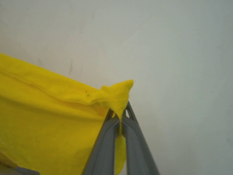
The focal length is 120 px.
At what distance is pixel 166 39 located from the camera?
0.22 meters

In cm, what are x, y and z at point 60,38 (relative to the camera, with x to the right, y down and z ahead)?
(-11.2, -9.8, 24.2)

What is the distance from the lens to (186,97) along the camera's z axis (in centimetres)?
22.2

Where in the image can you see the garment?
[27,109]

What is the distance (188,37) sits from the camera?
0.679ft

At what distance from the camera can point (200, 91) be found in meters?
0.22

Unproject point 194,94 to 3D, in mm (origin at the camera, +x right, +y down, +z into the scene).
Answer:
(148, 14, 219)

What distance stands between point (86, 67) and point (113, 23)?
0.325 ft

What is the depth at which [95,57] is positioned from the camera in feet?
0.80

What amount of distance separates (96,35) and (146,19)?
9.9 centimetres

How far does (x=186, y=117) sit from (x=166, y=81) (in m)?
0.08

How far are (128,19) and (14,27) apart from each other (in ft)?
0.75

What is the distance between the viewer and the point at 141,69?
0.23 m

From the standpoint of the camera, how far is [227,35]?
7.57 inches

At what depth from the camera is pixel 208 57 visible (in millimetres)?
204
